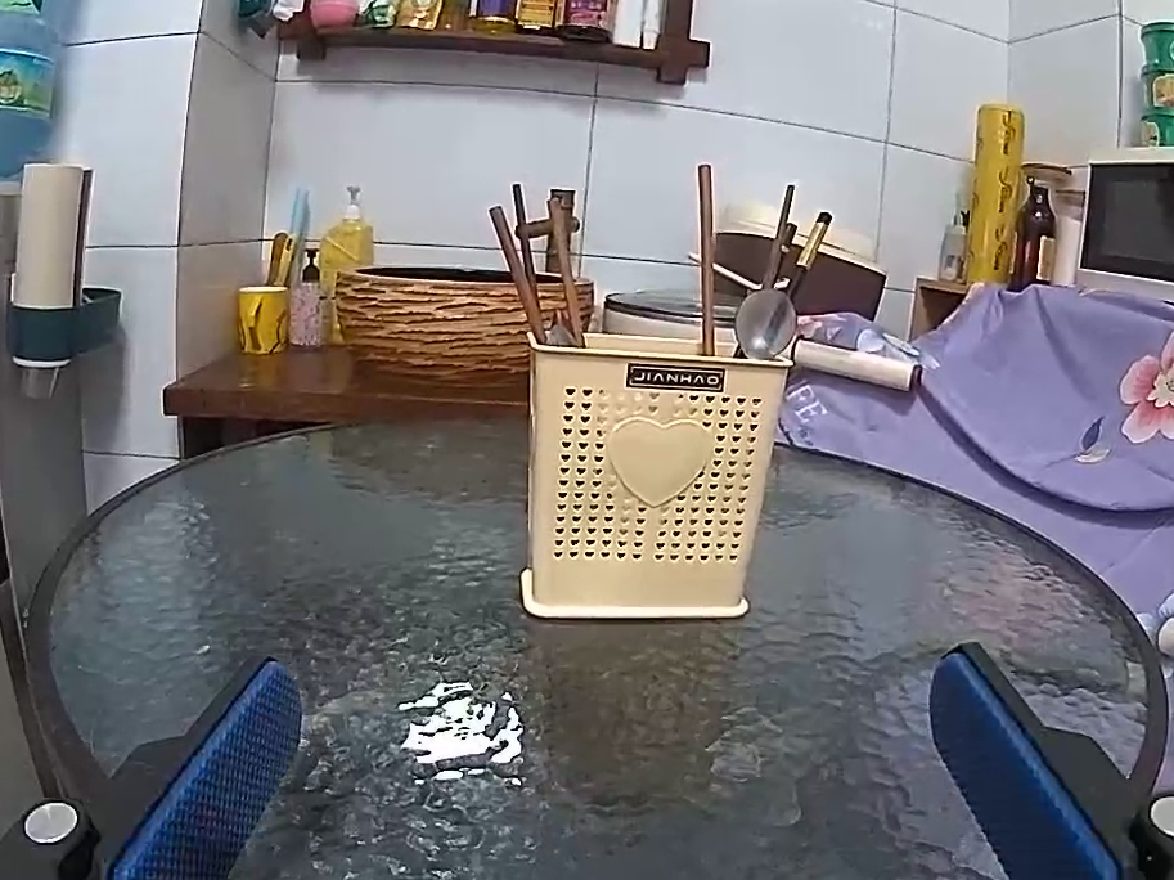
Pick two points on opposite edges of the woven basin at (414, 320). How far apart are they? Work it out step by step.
Real span ~ 14.6 cm
Edges: (433, 268), (433, 378)
Apparent span = 378 - 268 = 110 px
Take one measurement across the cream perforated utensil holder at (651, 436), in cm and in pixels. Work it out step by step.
Real span ~ 13.4 cm
Edges: (530, 473), (765, 485)
Apparent span = sqrt((765 - 530)**2 + (485 - 473)**2) = 235 px
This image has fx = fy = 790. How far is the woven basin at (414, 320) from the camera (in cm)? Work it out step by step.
Distance from the camera = focal length * real span / apparent span = 790 * 14.6 / 110 = 104.9 cm
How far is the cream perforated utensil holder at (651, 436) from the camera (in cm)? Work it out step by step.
Distance from the camera = focal length * real span / apparent span = 790 * 13.4 / 235 = 45.0 cm
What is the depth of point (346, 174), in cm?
133.2
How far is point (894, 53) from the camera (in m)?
1.432
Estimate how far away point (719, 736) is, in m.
0.347
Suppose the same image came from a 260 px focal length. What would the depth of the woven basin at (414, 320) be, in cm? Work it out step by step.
Distance from the camera = focal length * real span / apparent span = 260 * 14.6 / 110 = 34.5 cm
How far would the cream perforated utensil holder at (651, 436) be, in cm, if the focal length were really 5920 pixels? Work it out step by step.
Distance from the camera = focal length * real span / apparent span = 5920 * 13.4 / 235 = 337.6 cm
